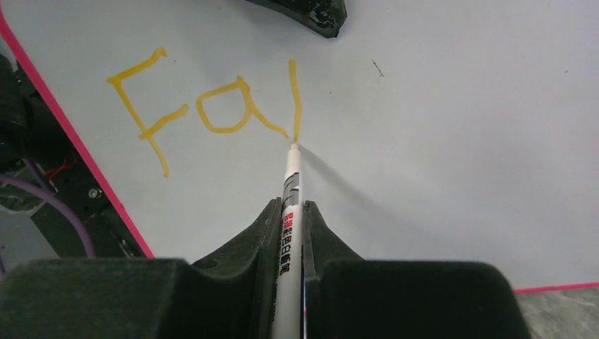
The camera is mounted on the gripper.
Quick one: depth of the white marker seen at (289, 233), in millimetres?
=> 117 millimetres
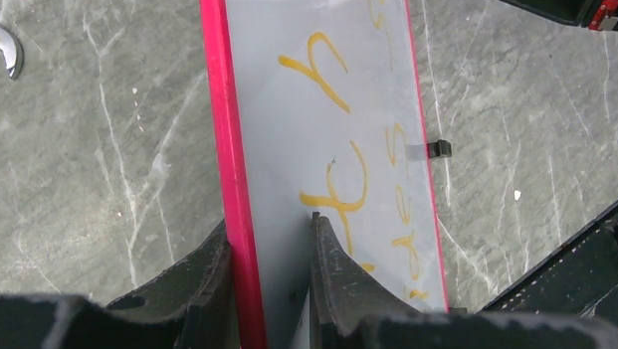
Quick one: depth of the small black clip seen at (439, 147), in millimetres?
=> 392 millimetres
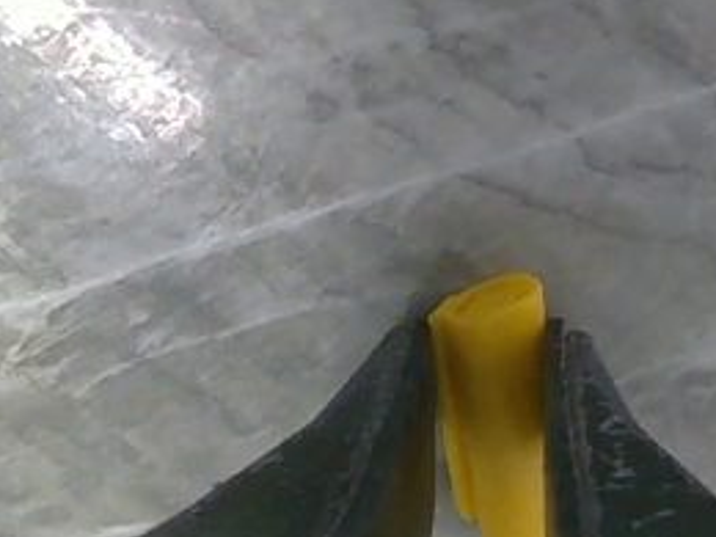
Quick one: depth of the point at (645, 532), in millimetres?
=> 83 millimetres
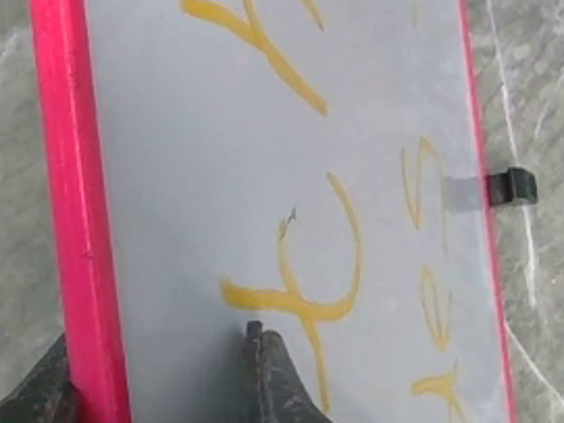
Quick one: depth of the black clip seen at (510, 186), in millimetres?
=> 398 millimetres
